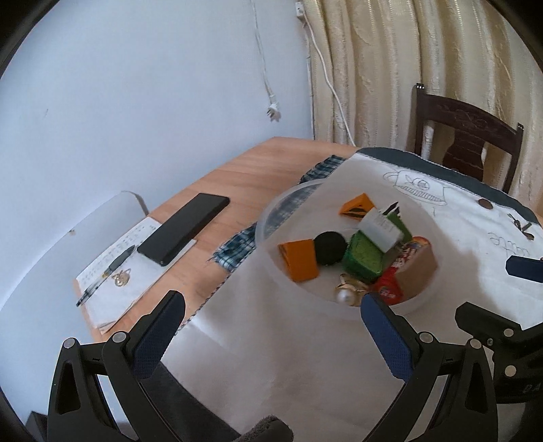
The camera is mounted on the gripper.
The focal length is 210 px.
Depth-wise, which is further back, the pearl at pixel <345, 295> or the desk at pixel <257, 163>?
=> The desk
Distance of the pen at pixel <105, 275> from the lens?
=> Around 23.3 centimeters
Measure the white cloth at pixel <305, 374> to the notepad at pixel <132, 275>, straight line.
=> Around 24.3 centimeters
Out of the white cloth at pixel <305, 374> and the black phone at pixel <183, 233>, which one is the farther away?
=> The black phone
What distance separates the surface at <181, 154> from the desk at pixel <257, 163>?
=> Around 18.0 centimeters
